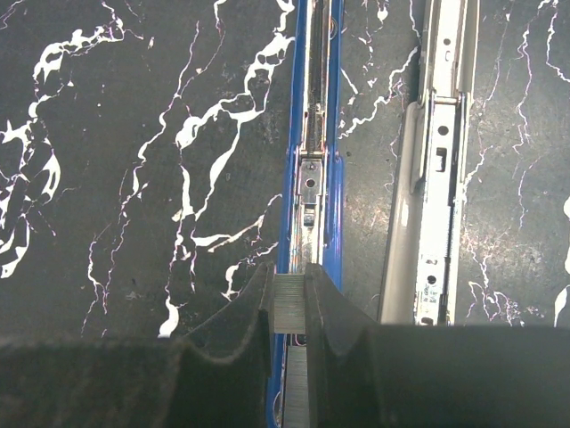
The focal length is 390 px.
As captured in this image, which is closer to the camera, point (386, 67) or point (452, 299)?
point (452, 299)

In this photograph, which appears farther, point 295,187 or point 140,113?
point 140,113

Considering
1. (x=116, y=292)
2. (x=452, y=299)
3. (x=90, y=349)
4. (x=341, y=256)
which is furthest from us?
(x=116, y=292)

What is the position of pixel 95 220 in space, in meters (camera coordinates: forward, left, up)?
(0.229, 0.111, -0.004)

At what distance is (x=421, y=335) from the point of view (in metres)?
0.037

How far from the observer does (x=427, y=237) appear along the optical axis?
0.173 m

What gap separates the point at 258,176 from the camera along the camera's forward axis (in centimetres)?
21.8

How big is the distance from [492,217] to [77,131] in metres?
0.243

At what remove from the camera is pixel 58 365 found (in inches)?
1.40

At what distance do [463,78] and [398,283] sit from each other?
0.107 metres

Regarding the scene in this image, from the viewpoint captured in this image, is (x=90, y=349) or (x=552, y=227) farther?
(x=552, y=227)

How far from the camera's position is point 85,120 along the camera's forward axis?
0.239 metres

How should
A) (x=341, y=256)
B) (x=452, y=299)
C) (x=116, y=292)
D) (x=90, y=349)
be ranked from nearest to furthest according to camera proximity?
1. (x=90, y=349)
2. (x=452, y=299)
3. (x=341, y=256)
4. (x=116, y=292)

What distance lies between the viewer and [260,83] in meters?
0.226

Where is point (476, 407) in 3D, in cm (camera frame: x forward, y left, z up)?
(3.3, -1.7, -1.7)

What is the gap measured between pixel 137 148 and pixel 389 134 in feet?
0.480

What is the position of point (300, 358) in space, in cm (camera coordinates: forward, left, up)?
(16.6, -0.7, -6.2)

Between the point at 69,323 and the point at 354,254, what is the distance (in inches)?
6.54

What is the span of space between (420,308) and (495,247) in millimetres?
60

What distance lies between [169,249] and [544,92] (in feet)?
0.731

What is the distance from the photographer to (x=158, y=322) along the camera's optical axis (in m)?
0.215

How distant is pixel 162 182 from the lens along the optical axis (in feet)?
0.741

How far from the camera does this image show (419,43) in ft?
0.709
